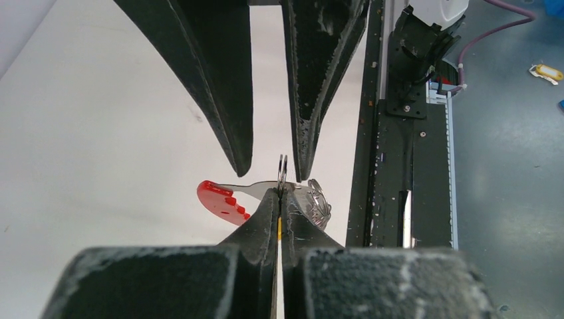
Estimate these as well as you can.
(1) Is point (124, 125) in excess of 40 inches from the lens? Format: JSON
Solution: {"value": false}
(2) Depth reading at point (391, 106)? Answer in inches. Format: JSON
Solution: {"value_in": 20.0}
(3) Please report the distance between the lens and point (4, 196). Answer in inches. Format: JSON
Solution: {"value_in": 18.4}
